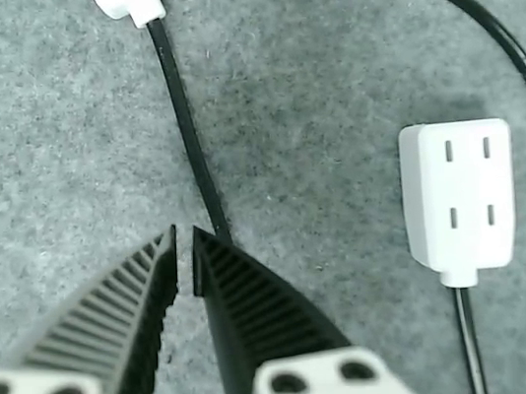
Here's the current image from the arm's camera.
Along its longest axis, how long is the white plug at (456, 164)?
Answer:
55 mm
